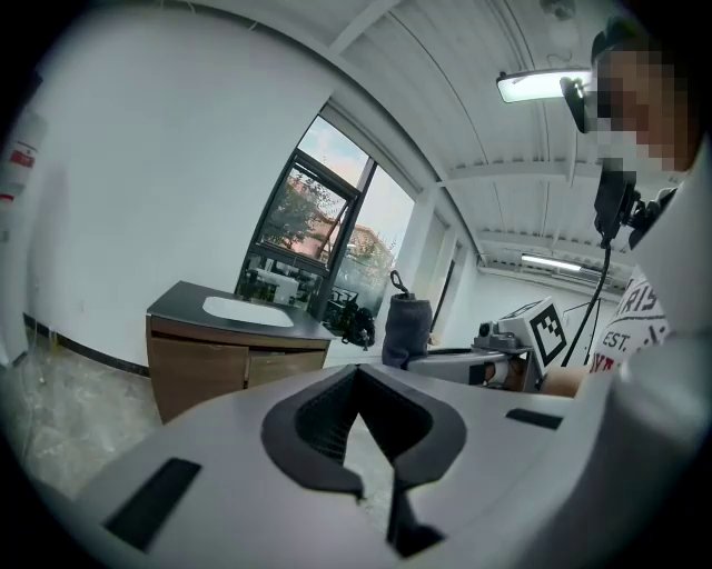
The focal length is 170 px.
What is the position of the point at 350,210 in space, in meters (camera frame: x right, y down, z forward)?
(-0.055, -0.745, 1.624)

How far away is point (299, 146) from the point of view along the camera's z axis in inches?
48.15

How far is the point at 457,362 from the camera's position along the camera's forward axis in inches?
5.52

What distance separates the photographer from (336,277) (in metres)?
1.775

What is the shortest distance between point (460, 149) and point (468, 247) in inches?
83.66

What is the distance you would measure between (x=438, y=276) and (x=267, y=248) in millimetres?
2507

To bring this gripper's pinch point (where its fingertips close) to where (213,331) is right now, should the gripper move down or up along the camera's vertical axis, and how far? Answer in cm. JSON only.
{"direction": "down", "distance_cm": 12.3}

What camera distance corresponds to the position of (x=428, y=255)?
8.195 ft

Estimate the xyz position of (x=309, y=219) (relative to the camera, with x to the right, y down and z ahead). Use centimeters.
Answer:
(-43.0, -59.7, 147.2)

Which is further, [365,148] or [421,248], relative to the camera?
[421,248]

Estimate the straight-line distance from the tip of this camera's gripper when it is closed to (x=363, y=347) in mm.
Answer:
1813

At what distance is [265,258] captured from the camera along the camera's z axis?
4.397 feet

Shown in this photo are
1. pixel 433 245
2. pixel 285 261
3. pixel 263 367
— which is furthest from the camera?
pixel 433 245

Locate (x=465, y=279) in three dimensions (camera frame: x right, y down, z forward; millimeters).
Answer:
(2345, -93, 3250)

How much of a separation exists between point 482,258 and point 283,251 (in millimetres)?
4371

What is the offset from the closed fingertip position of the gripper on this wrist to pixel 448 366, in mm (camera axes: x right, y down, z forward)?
(82, 27, 33)

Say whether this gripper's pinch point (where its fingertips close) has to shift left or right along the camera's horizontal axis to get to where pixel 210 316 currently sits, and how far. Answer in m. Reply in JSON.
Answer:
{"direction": "left", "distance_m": 0.603}

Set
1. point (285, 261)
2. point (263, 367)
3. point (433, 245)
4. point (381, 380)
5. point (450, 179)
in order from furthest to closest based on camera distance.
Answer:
point (433, 245) → point (450, 179) → point (285, 261) → point (263, 367) → point (381, 380)

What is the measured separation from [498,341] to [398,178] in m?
2.192

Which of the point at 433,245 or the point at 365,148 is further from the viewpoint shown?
the point at 433,245

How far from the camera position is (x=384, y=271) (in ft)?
7.279

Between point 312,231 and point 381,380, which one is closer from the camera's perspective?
point 381,380

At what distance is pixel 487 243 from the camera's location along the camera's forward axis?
116.56 inches

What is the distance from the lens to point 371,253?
200.5 centimetres

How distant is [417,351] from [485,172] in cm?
241.3

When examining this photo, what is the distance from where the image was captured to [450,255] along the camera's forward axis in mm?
2595

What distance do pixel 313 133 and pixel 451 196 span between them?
6.559 feet
